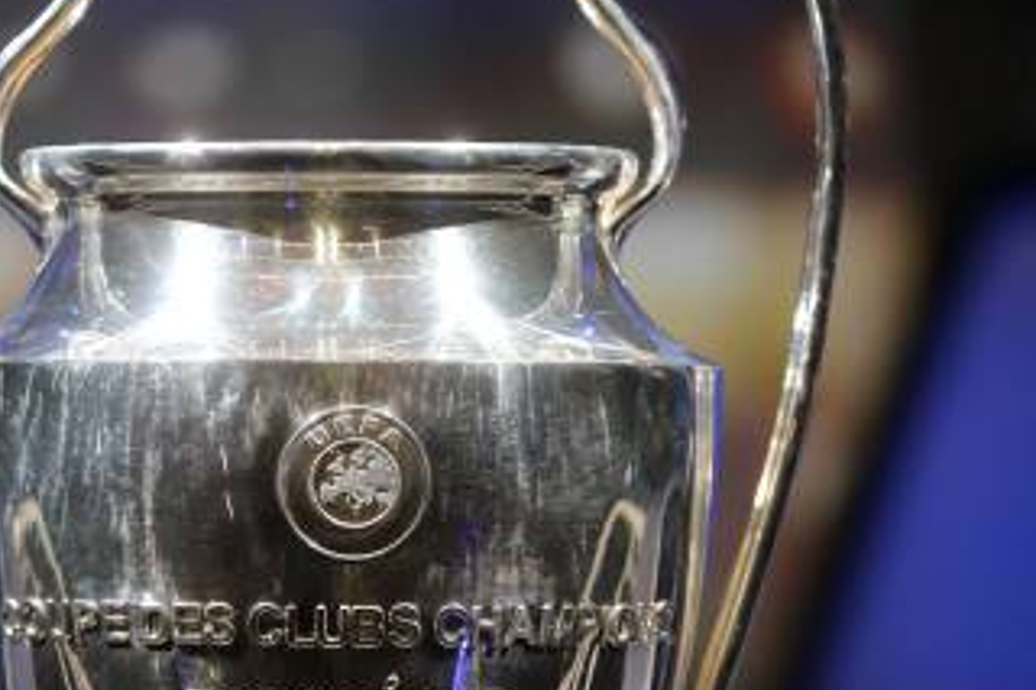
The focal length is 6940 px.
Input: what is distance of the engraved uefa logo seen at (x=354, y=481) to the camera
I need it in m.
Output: 2.805m from the camera.
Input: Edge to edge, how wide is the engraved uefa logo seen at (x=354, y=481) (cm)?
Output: I'd estimate 6.2cm.
